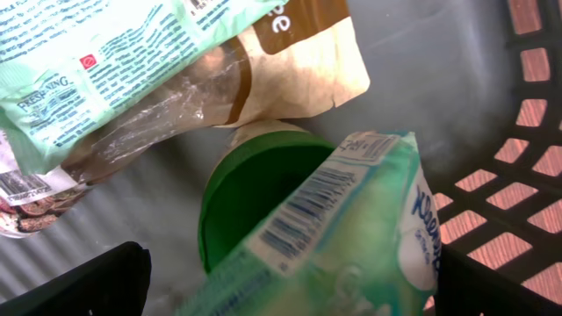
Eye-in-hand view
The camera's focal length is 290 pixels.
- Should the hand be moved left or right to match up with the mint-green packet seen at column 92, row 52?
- left
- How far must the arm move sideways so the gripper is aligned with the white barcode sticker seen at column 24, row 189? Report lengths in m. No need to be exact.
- left 0.12 m
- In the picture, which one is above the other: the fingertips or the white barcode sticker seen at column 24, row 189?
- the white barcode sticker seen at column 24, row 189
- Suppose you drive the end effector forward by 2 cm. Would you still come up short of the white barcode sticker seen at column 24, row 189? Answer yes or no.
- yes
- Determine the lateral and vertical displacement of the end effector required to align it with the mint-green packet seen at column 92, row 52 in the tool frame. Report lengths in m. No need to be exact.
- left 0.07 m / up 0.06 m
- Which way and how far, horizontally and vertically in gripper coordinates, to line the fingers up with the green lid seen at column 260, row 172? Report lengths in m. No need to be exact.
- left 0.01 m / up 0.03 m
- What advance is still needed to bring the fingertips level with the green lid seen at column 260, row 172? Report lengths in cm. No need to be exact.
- 1 cm
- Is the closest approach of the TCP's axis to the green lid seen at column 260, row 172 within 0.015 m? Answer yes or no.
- no
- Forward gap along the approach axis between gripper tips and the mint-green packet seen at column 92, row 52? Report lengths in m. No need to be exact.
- 0.05 m
